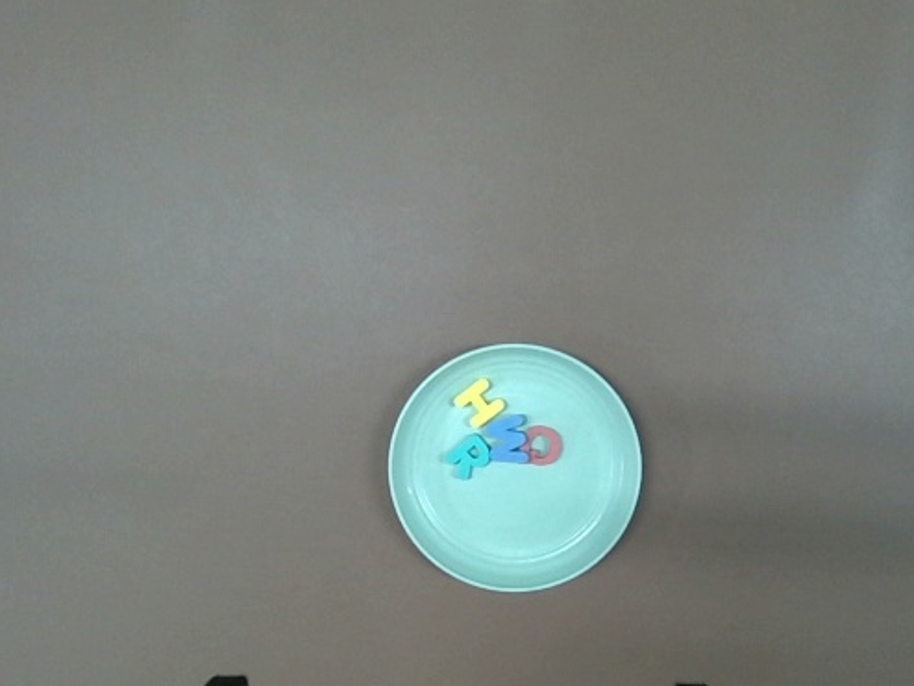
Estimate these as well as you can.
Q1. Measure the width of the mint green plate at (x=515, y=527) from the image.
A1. 20.0 centimeters

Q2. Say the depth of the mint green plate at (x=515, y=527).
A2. 59.4 centimeters

